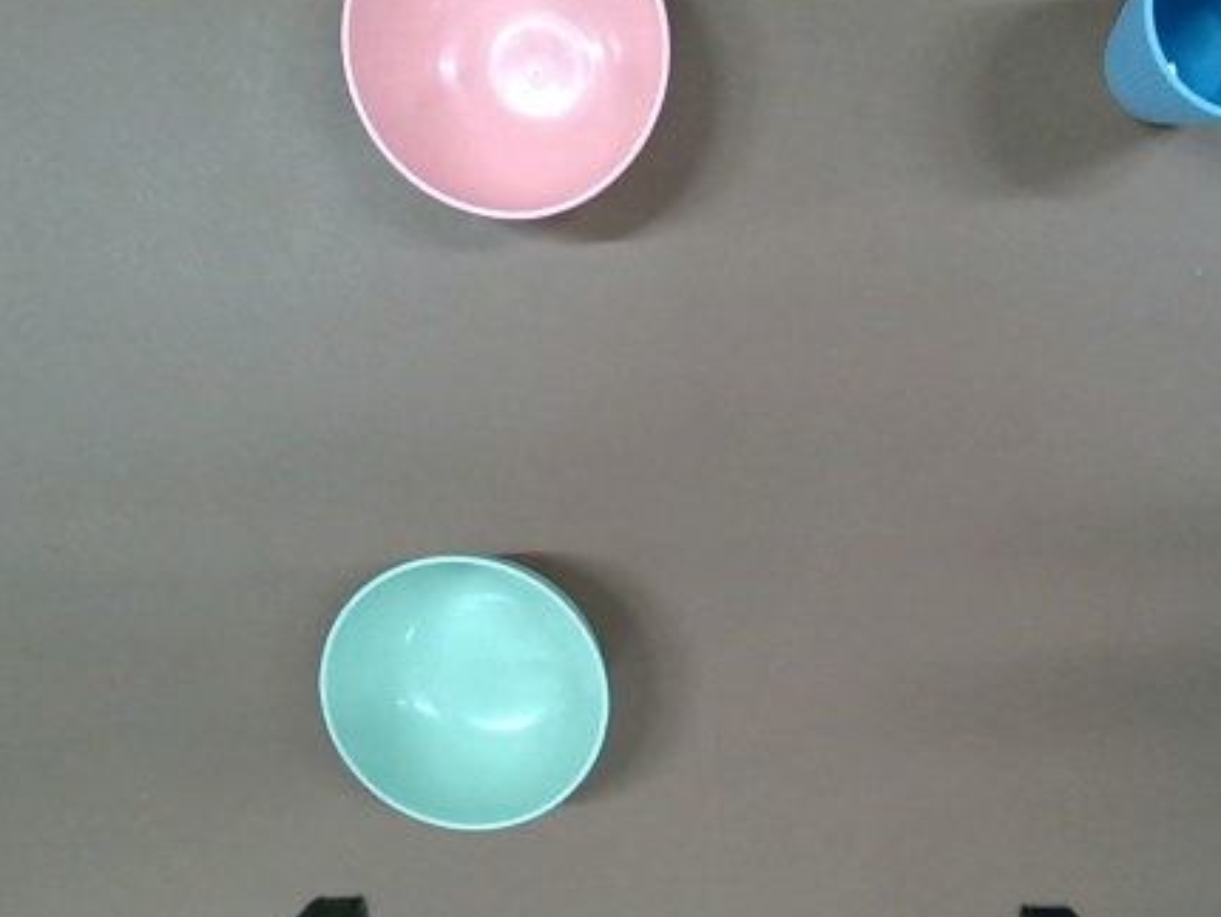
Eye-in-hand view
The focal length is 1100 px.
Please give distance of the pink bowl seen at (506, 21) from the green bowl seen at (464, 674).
30.9cm
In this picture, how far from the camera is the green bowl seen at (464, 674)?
55.4cm
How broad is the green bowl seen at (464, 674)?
13.2cm
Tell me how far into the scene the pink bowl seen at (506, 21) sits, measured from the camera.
48.2cm
